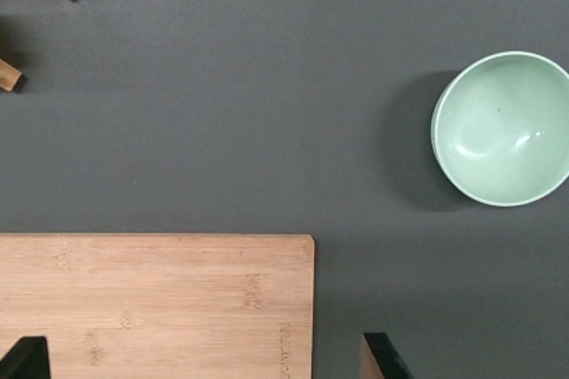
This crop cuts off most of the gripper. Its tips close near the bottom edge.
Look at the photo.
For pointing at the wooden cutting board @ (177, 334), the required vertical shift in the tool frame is down.
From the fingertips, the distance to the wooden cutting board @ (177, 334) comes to 0.373 m.
